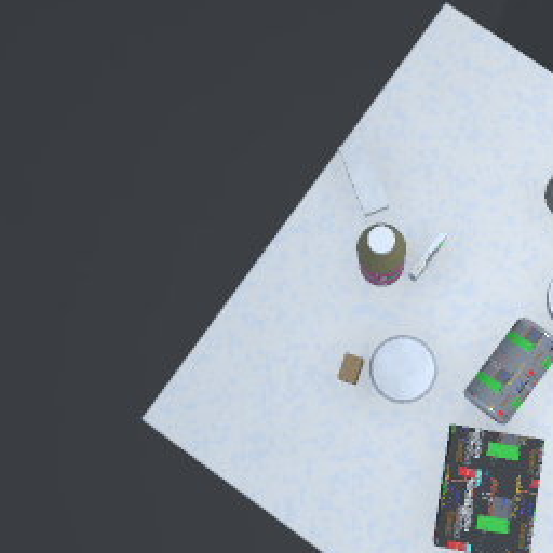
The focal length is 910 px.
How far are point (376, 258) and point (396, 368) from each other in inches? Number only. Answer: 7
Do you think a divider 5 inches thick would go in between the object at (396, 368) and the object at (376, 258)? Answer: No.
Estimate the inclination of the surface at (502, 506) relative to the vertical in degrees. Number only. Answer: 90
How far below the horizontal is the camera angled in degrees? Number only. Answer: 80
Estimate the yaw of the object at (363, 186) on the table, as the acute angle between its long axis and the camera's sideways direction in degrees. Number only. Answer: 69
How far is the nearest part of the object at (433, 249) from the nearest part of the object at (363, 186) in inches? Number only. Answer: 3
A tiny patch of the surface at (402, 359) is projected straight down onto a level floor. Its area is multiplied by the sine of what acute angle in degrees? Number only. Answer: 90
